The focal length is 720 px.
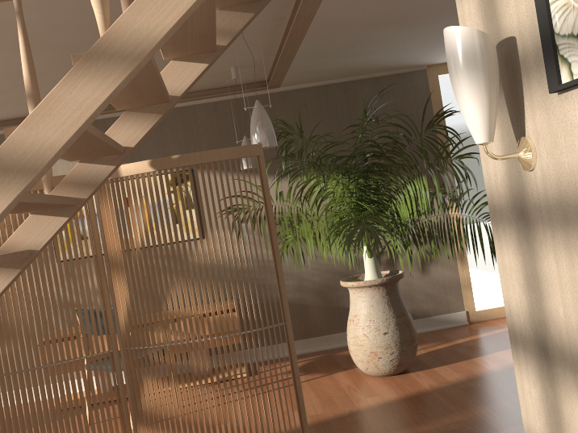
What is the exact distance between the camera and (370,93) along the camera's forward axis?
655 centimetres

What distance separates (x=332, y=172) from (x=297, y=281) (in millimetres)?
1671

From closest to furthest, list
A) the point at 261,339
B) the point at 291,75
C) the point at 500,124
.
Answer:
1. the point at 500,124
2. the point at 291,75
3. the point at 261,339

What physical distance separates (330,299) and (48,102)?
4.89 meters

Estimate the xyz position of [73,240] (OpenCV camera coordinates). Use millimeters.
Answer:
(-919, 103, 3018)

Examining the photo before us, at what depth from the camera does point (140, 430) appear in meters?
3.09

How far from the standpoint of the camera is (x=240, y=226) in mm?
3013

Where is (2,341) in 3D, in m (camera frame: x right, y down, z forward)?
(-1.18, 0.51, 2.91)

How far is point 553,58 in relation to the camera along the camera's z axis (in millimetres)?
1437

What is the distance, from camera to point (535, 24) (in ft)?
5.02

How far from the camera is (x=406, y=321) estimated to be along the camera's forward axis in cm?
520

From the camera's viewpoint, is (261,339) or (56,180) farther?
(261,339)

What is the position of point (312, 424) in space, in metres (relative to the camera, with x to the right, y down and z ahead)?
(0.14, 1.28, 4.41)

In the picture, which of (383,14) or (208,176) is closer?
(208,176)

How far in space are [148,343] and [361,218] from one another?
232 cm

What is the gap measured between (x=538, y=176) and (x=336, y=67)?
4.39 metres

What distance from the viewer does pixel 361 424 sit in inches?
168

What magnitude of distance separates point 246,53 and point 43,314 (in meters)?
2.79

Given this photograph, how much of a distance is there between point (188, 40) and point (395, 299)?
10.3 ft

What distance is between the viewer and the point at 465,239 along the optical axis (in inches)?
206

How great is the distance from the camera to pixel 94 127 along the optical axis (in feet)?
6.95

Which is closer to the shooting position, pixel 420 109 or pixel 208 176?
pixel 208 176

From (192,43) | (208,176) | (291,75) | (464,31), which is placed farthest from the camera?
(291,75)
